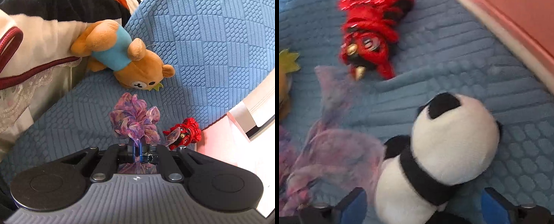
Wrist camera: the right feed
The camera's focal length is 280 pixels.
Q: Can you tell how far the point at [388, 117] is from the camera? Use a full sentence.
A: From where the picture was taken, the point at [388, 117] is about 250 millimetres away.
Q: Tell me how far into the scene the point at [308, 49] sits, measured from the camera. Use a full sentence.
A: The depth of the point at [308, 49] is 329 millimetres.
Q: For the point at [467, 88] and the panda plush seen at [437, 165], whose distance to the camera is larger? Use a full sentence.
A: When the point at [467, 88] and the panda plush seen at [437, 165] are compared by camera distance, the farther is the point at [467, 88].
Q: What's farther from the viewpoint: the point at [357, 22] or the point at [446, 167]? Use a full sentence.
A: Between the point at [357, 22] and the point at [446, 167], the one lying at greater depth is the point at [357, 22].
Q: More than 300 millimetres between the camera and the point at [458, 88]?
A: No
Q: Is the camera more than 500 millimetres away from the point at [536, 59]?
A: No
